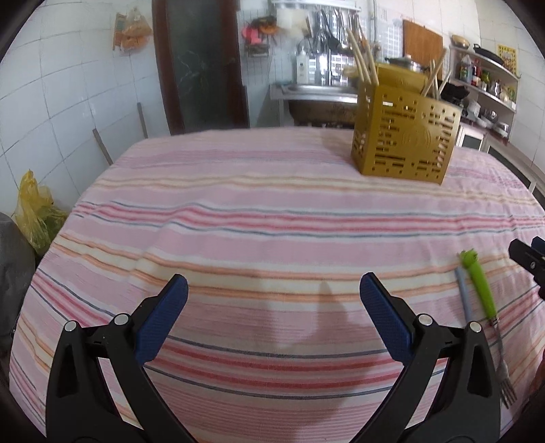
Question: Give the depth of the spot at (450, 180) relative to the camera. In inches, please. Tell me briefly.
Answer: Looks like 10.2 inches.

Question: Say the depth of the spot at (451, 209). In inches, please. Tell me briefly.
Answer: Close to 8.1 inches.

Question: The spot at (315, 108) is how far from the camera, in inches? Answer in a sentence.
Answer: I'd estimate 36.7 inches.

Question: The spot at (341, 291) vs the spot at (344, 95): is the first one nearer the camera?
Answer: Yes

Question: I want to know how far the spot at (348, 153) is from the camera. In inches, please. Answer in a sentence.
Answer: That's 12.5 inches.

